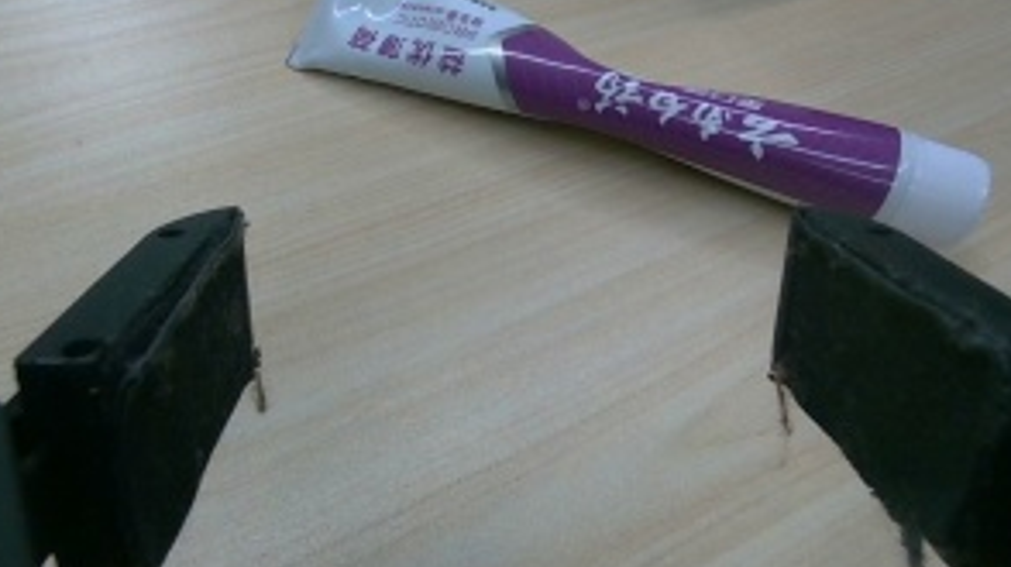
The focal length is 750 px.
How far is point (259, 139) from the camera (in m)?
0.212
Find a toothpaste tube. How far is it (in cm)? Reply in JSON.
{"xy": [624, 101], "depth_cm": 20.2}
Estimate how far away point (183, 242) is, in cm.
8.7
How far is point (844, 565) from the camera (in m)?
0.145
